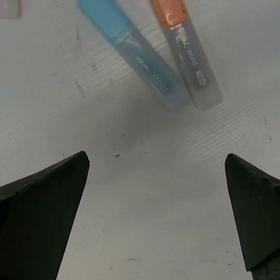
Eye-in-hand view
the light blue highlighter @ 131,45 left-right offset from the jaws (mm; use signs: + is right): -22
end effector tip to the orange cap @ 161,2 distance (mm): 122
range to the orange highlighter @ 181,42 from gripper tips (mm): 104
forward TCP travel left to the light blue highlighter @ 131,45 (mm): 95
